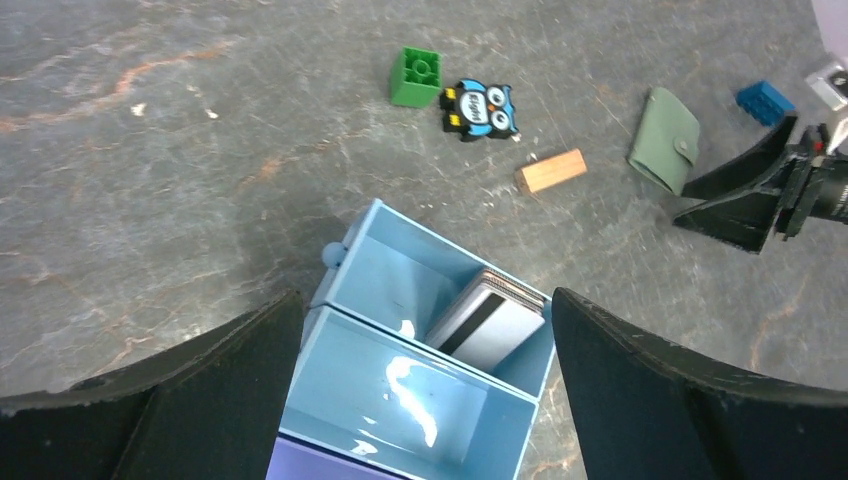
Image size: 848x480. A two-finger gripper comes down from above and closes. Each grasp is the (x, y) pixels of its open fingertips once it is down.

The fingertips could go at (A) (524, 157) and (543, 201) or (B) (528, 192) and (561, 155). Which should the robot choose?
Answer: A

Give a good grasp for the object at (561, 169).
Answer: [[539, 152], [556, 194]]

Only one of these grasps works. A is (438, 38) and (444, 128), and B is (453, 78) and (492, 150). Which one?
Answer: B

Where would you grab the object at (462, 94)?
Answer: [[469, 76], [481, 152]]

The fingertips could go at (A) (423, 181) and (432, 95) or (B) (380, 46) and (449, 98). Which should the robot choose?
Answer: B

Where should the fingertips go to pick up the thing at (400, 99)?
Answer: [[415, 130], [418, 46]]

